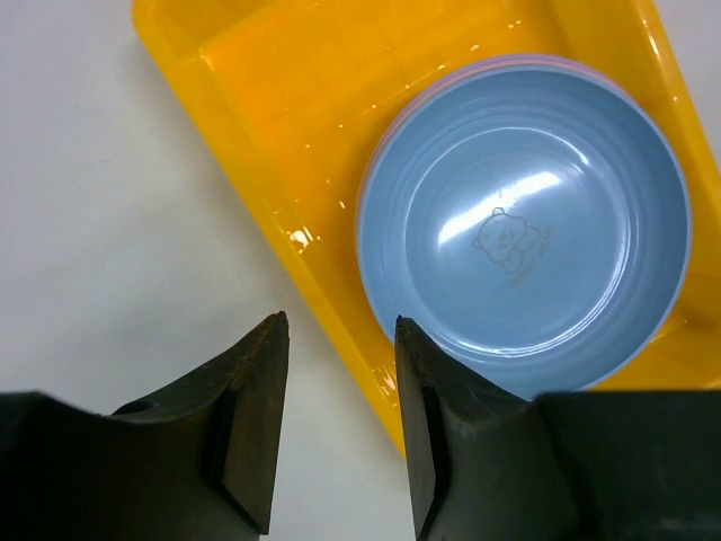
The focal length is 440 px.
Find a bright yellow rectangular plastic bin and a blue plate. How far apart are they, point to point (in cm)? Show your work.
Bright yellow rectangular plastic bin: at (291, 87), depth ~ 28.8 cm
Blue plate: at (524, 213), depth ~ 28.1 cm
Offset in the image plane ~ 17.2 cm
Depth offset = 28.8 - 28.1 = 0.7 cm
Straight-line distance = sqrt(offset in the image plane**2 + depth offset**2) = sqrt(17.2**2 + 0.7**2) = 17.2 cm
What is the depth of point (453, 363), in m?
0.100
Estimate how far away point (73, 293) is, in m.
0.308
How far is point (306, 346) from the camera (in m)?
0.324
